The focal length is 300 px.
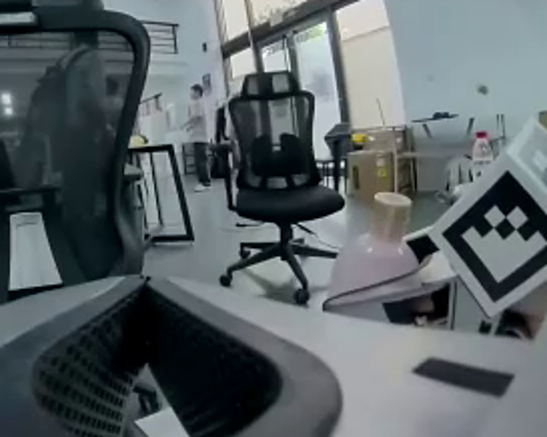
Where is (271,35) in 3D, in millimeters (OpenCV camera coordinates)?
(170, -3287, 5067)

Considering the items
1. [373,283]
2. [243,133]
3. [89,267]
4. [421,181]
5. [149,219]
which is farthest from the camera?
[421,181]

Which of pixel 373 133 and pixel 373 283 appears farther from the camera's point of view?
pixel 373 133

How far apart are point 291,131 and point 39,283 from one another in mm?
1613

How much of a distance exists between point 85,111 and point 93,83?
0.190 feet

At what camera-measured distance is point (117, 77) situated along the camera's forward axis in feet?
1.49

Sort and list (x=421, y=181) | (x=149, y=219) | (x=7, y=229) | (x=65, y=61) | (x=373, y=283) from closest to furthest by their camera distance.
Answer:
(x=373, y=283)
(x=65, y=61)
(x=7, y=229)
(x=149, y=219)
(x=421, y=181)

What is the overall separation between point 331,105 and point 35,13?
4.93 m

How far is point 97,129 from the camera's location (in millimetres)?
490

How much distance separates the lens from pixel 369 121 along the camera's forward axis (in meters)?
4.49

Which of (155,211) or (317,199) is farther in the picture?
(155,211)

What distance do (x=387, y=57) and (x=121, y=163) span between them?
452.2 cm

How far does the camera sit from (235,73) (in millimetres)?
5931

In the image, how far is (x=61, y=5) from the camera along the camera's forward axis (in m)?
0.33

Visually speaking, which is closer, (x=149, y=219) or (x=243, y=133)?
(x=243, y=133)

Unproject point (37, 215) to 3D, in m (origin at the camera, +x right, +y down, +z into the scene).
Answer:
(-0.414, 0.018, 0.441)

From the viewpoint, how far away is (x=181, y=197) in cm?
214.6

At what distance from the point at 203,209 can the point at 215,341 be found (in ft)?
10.97

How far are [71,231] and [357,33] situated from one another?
4.92 metres

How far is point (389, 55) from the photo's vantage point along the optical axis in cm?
403.8

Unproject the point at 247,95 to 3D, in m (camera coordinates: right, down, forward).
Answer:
(-0.129, -0.756, 1.816)

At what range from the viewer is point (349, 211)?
314.7 centimetres

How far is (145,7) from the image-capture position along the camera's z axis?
533.8 cm
